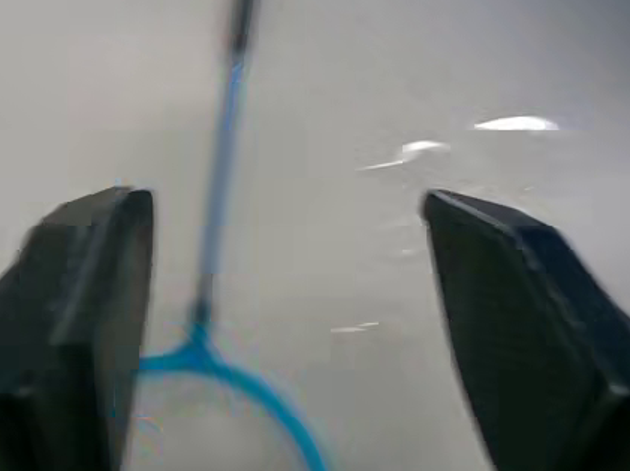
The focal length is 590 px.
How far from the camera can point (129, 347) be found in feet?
0.24

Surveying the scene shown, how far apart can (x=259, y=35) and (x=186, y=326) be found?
81 millimetres

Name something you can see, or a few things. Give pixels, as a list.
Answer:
- net [204,307]

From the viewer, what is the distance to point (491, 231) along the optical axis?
0.08 metres

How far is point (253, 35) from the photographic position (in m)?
0.16

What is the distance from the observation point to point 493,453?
0.08 m

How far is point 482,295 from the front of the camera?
0.08 m

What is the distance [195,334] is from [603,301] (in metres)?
0.09

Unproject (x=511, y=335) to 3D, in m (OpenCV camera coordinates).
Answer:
(0.023, 0.012, 0.073)

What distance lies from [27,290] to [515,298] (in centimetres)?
5.5

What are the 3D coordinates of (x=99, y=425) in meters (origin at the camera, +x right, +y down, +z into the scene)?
(-0.023, 0.020, 0.061)

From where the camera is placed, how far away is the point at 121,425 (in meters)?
0.07

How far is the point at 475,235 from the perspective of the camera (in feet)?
0.27

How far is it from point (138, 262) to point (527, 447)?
0.05 m

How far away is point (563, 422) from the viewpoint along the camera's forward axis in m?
0.06
